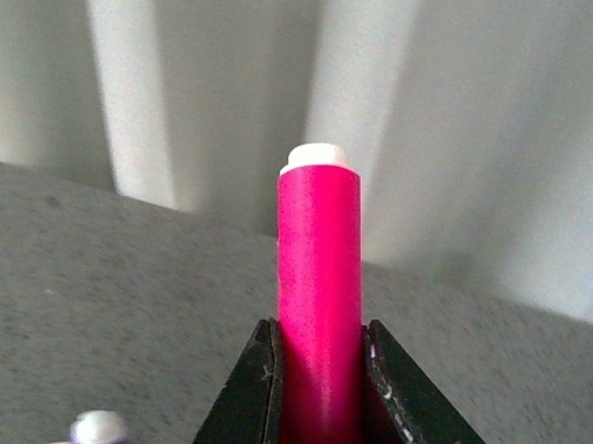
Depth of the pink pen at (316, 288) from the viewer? 93 mm
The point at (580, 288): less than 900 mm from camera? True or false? True
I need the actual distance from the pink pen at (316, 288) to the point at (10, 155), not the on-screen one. 409 mm
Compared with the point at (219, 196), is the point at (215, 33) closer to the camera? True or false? True
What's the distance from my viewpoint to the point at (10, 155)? 422 mm
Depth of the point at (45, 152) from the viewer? 436 mm
